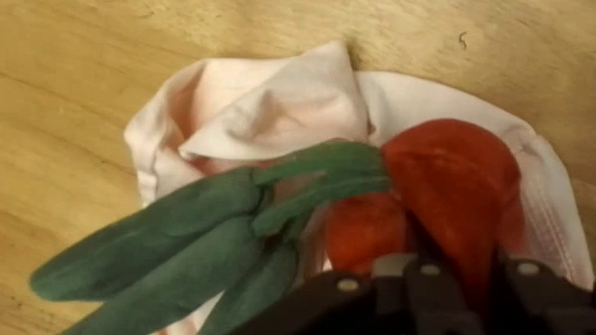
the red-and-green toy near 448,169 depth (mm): 156
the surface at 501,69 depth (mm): 211
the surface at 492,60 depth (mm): 212
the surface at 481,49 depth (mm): 212
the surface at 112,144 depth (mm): 274
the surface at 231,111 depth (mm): 202
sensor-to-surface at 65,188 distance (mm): 288
